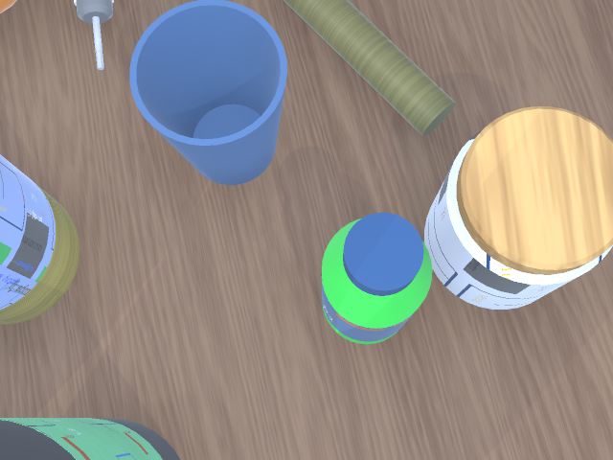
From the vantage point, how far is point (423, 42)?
45.0cm

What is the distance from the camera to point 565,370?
40.5 cm

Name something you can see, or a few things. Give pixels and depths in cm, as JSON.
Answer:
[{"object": "bottle", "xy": [374, 277], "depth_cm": 29.2}]

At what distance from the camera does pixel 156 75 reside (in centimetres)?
37.1

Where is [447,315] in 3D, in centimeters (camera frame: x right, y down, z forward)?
(7.4, 4.5, 41.3)

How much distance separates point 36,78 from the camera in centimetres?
45.0

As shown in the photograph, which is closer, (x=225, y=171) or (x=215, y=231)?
(x=225, y=171)

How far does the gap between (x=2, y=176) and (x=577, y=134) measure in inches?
9.43

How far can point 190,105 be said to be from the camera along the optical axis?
41.9 cm

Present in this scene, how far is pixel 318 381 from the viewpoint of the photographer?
1.334 feet

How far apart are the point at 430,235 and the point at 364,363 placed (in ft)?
0.248

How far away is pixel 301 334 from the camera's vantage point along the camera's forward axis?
1.353 ft

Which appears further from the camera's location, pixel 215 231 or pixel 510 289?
pixel 215 231

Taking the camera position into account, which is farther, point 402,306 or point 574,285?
point 574,285

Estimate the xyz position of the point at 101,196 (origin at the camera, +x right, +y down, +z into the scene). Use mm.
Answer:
(-113, -18, 432)

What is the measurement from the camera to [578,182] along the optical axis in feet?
1.052

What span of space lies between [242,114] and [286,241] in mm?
76

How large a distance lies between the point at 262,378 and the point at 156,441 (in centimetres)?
6.2
